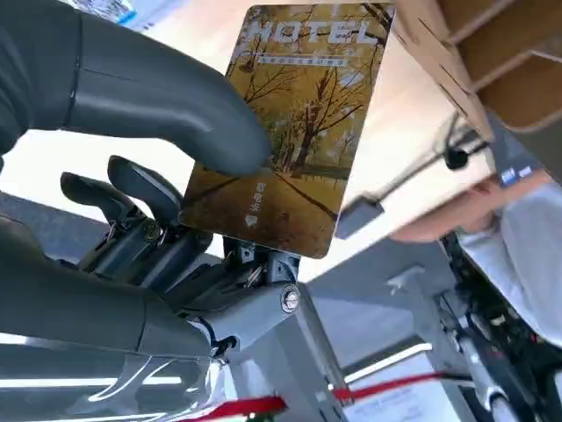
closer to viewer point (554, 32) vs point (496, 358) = point (554, 32)
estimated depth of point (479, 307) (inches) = 70
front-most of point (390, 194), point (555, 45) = point (555, 45)
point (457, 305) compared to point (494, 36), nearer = point (494, 36)
